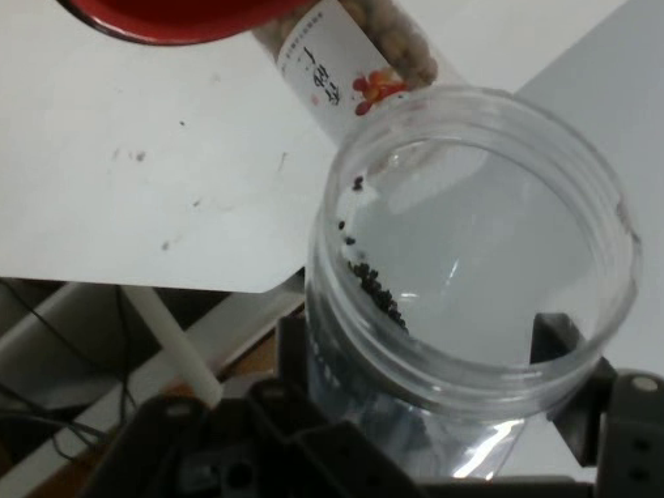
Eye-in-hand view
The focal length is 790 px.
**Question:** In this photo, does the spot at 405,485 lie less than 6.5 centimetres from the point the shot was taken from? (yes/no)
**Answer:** no

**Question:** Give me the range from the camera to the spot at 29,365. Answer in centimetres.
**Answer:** 144.8 centimetres.

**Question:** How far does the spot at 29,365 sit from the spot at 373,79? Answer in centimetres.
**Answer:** I'd say 128.0 centimetres.

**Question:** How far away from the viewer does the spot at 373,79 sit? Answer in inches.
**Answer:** Looks like 13.5 inches.

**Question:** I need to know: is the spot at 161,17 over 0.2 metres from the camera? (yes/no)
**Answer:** yes

